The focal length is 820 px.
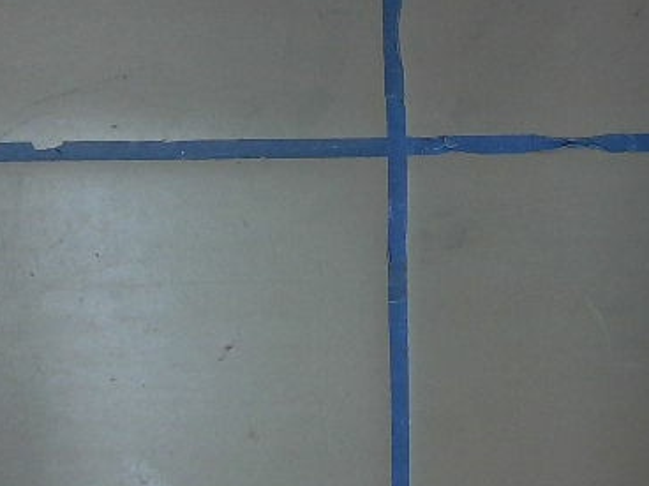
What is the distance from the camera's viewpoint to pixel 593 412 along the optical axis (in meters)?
0.448

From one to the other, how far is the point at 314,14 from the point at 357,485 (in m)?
0.261

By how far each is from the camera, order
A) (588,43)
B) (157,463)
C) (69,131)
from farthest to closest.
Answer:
(157,463) > (69,131) > (588,43)

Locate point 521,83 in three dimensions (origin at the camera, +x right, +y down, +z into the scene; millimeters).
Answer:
(101, -83, 415)

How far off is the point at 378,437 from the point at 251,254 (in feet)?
0.412

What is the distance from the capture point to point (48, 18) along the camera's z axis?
434 mm

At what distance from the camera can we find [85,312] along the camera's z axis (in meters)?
0.467

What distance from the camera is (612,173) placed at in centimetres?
41.9

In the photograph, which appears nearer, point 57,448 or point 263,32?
point 263,32

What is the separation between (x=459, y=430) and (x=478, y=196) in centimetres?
13.4

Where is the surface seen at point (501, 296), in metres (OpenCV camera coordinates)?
(0.096, 0.029, 0.440)

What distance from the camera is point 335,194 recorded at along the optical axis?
438 mm

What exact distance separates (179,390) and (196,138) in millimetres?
141

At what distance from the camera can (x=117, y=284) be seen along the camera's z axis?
1.515 feet

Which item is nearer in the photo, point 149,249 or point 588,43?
point 588,43

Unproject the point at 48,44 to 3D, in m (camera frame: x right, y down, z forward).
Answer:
(-0.141, -0.102, 0.437)

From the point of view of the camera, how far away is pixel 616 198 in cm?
42.2

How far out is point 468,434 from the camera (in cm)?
45.9

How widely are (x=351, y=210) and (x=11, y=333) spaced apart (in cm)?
20.0

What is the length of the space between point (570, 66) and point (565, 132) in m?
0.035

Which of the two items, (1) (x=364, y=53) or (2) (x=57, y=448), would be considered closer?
(1) (x=364, y=53)

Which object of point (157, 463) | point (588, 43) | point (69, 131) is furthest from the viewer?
point (157, 463)

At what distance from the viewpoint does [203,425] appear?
1.556ft
